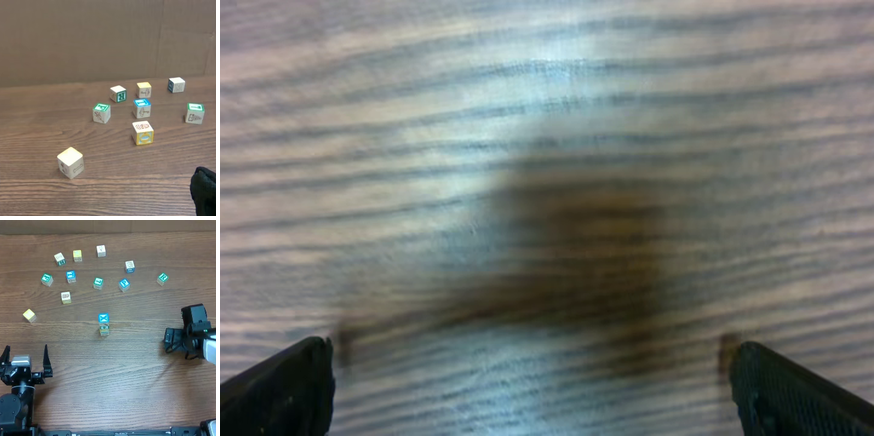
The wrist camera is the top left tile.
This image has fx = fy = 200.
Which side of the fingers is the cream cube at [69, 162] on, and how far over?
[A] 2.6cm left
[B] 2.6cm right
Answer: A
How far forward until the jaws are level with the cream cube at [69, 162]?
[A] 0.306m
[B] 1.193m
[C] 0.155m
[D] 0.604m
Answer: C
